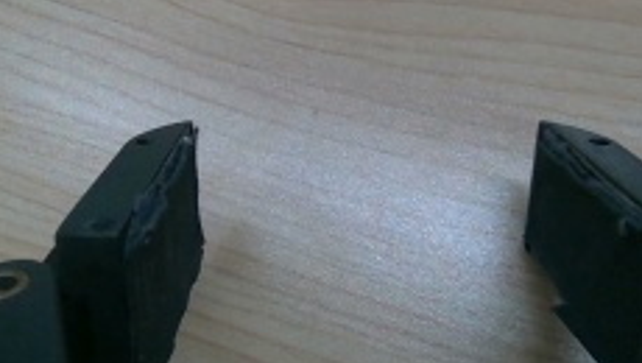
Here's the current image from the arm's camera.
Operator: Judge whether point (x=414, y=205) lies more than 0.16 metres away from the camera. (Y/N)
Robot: N
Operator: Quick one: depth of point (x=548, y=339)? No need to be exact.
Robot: Roughly 0.11 metres
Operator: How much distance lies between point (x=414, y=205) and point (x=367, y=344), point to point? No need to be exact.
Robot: Roughly 0.03 metres
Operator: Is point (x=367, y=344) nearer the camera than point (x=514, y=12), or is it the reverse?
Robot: Point (x=367, y=344)
